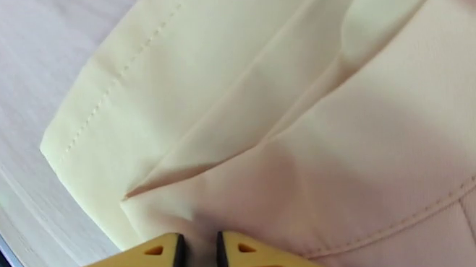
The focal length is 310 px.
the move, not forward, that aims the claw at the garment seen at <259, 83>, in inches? 0.6 to the right, 1.8 up
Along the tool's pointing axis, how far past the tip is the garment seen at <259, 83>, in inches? 1.0
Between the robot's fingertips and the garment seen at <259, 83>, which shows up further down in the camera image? the robot's fingertips
